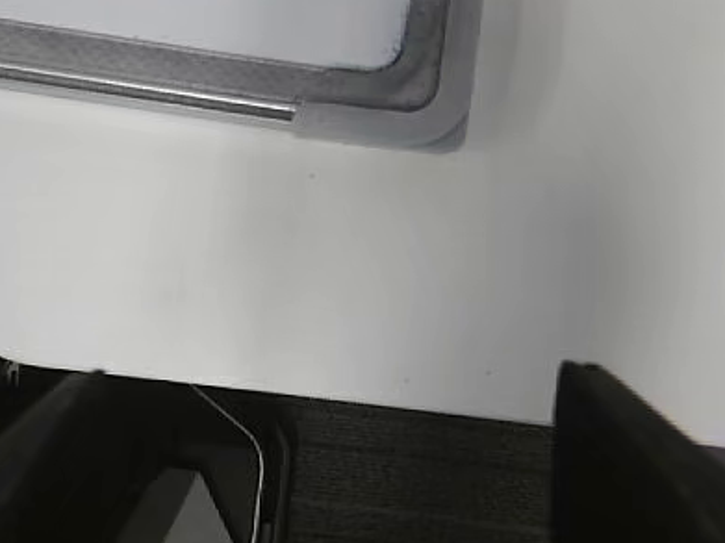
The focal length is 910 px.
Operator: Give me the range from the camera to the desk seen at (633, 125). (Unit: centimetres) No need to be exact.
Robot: 26 cm
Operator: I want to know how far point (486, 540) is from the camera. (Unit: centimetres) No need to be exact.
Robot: 108 cm
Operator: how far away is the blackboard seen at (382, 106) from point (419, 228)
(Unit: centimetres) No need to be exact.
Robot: 4 cm
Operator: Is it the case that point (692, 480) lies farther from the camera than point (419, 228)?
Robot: no
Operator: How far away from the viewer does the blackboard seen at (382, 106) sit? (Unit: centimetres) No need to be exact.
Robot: 25 cm
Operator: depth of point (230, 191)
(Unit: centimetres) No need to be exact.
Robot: 26 cm
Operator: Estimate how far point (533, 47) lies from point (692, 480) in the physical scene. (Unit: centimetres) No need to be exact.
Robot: 19 cm
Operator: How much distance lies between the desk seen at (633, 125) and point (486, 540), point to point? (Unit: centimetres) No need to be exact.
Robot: 89 cm
